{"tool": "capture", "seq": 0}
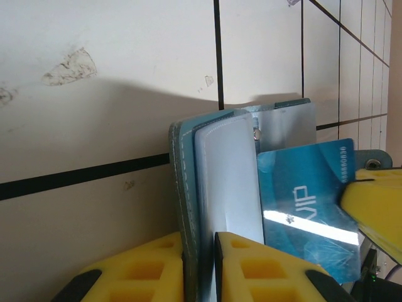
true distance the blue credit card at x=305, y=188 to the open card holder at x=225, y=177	6.0cm
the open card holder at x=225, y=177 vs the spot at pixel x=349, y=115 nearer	the open card holder at x=225, y=177
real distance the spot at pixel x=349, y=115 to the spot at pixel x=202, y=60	26.2cm
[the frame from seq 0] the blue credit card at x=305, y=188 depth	13.5cm
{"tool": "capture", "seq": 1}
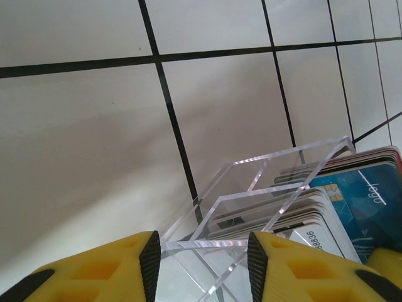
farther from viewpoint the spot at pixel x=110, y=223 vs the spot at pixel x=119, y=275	the spot at pixel x=110, y=223
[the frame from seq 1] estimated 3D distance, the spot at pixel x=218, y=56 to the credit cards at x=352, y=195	10.8cm
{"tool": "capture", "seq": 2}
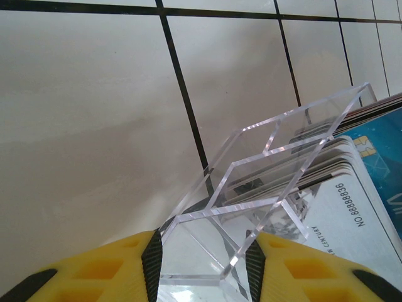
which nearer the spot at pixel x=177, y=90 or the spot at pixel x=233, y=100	the spot at pixel x=177, y=90
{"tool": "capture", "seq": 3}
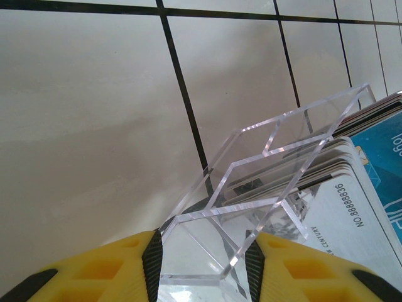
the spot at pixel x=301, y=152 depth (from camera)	9.9cm
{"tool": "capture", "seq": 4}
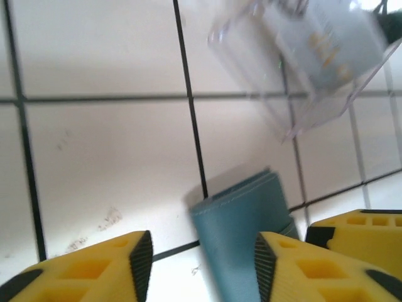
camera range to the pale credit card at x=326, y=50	19.1cm
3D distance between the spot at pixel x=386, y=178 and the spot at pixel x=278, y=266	30.4cm
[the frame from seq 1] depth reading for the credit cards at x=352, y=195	11.3cm
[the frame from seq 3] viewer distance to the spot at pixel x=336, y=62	23.0cm
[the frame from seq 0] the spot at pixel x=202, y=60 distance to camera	10.5cm
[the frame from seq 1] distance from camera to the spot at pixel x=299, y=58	20.6cm
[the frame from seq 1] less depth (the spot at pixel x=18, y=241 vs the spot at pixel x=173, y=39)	the spot at pixel x=18, y=241
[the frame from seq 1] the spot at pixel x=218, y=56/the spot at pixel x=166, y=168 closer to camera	the spot at pixel x=166, y=168
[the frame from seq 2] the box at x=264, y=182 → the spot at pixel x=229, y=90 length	6.7cm
